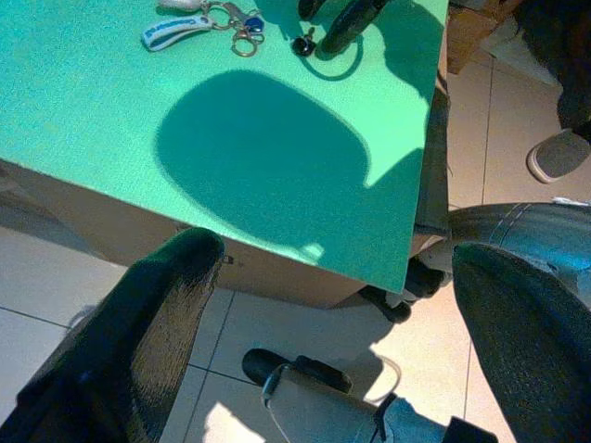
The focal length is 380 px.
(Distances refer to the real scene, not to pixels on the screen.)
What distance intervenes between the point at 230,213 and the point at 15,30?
22.2cm

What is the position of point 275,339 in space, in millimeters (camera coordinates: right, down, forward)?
(-40, 231, 744)

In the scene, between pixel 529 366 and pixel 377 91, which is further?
pixel 377 91

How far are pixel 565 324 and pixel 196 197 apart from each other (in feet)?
0.83

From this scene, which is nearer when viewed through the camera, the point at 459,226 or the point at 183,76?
the point at 183,76

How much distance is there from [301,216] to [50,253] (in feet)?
2.09

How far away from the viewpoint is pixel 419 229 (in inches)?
14.56

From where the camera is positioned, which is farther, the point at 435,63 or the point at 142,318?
the point at 435,63

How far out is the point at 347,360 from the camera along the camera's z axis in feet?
2.48

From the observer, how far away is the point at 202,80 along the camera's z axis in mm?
320

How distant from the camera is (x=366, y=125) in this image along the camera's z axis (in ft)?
1.12

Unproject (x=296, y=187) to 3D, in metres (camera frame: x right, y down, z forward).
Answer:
(0.001, -0.027, 0.307)

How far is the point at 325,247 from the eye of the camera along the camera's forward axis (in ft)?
0.97

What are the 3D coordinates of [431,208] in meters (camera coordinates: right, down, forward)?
(0.136, -0.012, 0.378)

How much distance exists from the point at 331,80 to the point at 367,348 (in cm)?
58.6

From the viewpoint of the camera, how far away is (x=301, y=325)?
2.501ft

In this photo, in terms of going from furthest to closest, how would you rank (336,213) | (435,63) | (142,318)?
(435,63) > (336,213) > (142,318)

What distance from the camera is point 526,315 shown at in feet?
0.24

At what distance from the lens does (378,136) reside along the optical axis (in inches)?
13.43

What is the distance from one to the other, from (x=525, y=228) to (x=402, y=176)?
0.13 meters

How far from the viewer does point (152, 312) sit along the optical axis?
2.54 inches

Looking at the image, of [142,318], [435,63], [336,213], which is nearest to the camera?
[142,318]

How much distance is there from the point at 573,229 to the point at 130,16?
1.377 ft
